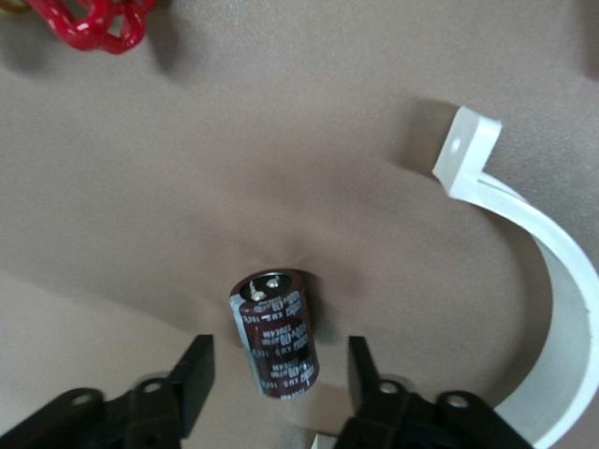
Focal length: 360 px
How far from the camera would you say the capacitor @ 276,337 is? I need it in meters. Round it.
0.14 meters
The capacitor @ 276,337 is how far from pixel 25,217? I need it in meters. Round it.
0.13 meters
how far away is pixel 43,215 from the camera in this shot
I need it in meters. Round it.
0.16 meters
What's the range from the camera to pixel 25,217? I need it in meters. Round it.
0.16 meters
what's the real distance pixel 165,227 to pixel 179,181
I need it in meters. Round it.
0.02 meters
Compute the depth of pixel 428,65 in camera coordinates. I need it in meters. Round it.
0.12 meters
